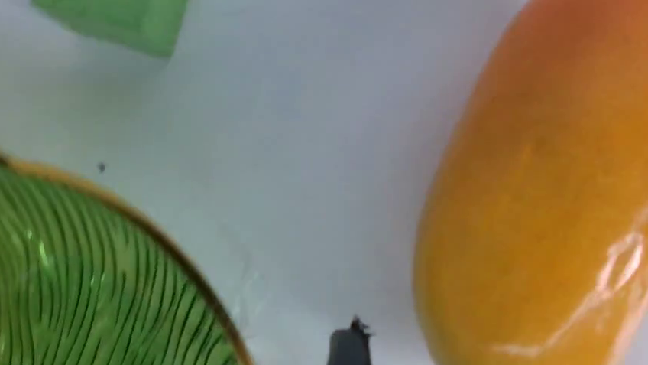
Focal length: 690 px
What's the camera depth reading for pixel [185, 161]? 22.6cm
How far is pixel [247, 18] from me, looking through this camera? 22.8cm
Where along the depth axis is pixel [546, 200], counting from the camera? 16.0cm
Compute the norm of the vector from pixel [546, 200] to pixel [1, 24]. 18.3cm
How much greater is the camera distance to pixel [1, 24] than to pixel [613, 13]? 5.7cm
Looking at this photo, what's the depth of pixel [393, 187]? 22.2cm
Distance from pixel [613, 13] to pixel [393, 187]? 8.0cm
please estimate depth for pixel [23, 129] 22.9cm
